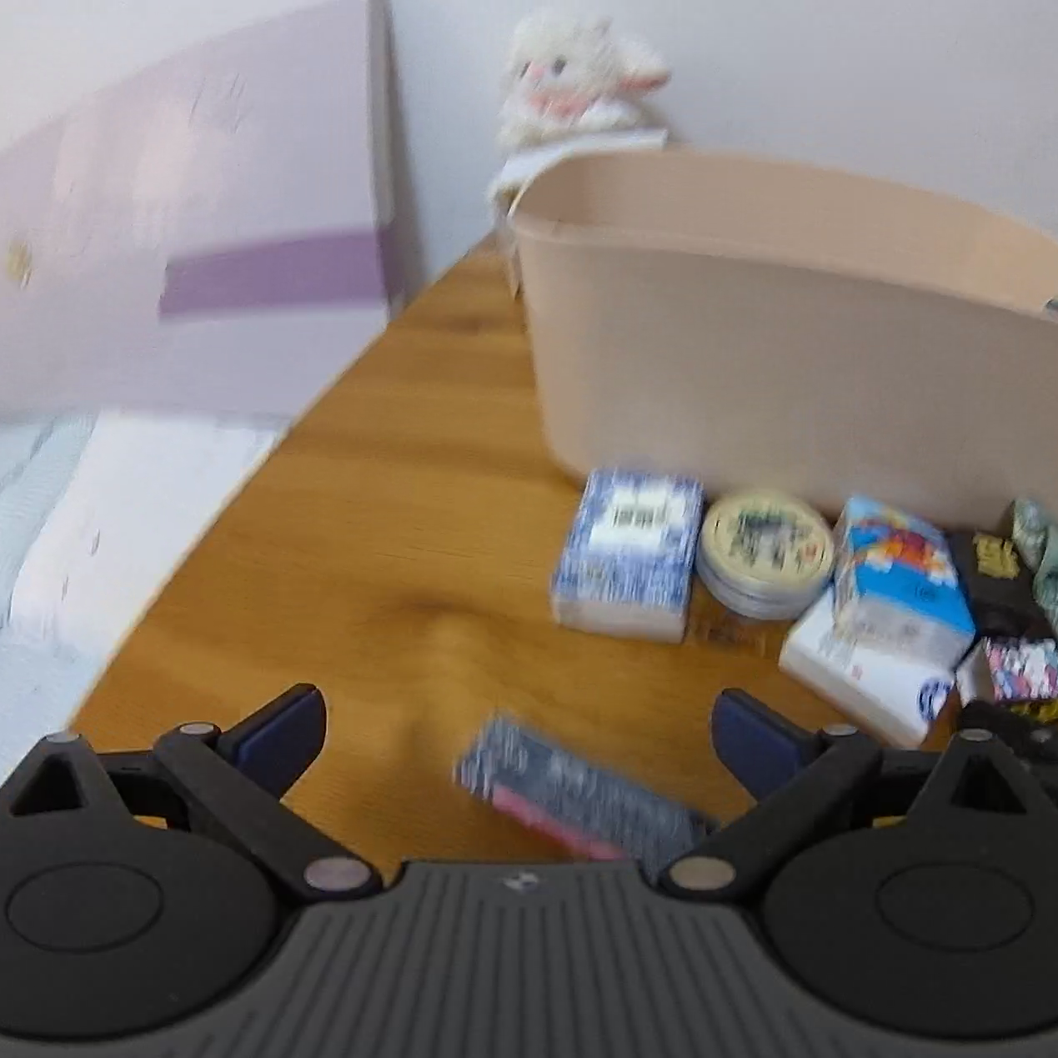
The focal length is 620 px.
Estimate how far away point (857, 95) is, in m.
0.439
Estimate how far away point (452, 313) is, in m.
0.428
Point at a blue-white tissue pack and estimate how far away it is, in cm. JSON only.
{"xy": [624, 569], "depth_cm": 21.2}
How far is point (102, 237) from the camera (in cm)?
68.9
